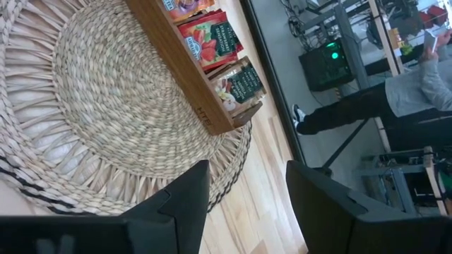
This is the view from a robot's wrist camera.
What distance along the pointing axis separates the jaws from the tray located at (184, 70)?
22.7 cm
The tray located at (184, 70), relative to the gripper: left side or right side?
left
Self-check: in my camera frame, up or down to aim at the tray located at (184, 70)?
up
